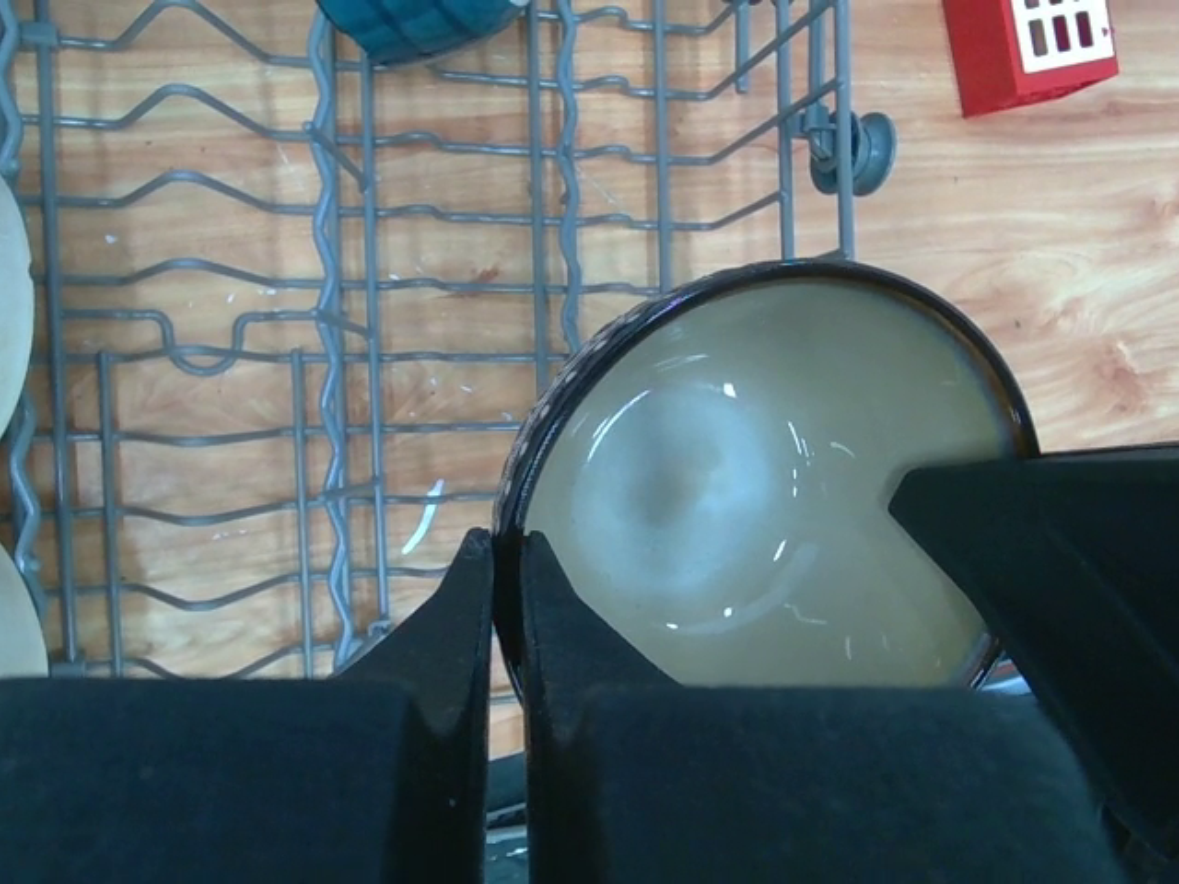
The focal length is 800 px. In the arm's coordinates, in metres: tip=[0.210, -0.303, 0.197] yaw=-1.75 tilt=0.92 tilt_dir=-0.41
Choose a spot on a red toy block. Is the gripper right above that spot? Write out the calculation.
Red toy block: pixel (1032, 45)
Where the gripper would land: (387, 500)
Gap right in the image ≈ 0.289 m
Gap up in the image ≈ 0.214 m
Image right, in the arm's axes = (cos(yaw), sin(yaw)) = (cos(-1.75), sin(-1.75)) = (-0.178, -0.984)
Image up, in the arm's axes = (-sin(yaw), cos(yaw)) = (0.984, -0.178)
Move = gap right × image right + gap up × image up = 0.289 × (-0.178, -0.984) + 0.214 × (0.984, -0.178) = (0.159, -0.322) m
New position = tip + move = (0.210, -0.303) + (0.159, -0.322) = (0.369, -0.625) m
Length of the move = √(0.159² + (-0.322)²) = 0.359 m
Lined up (within 0.02 m)? 0.359 ≥ 0.02, so no
